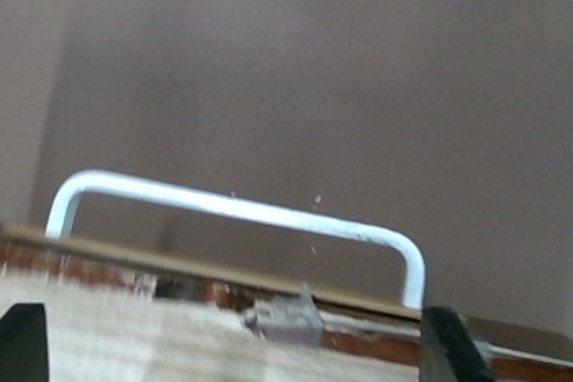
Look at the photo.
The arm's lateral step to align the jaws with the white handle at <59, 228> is 9.3 centimeters to the left.
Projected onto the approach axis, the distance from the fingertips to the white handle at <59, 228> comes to 14.0 centimeters.
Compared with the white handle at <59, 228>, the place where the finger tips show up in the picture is lower.
